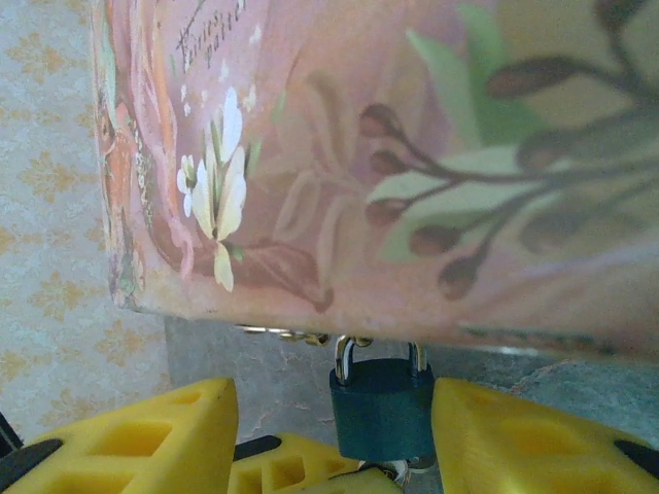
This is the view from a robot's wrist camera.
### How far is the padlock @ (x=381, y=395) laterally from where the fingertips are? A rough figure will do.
0.01 metres right.

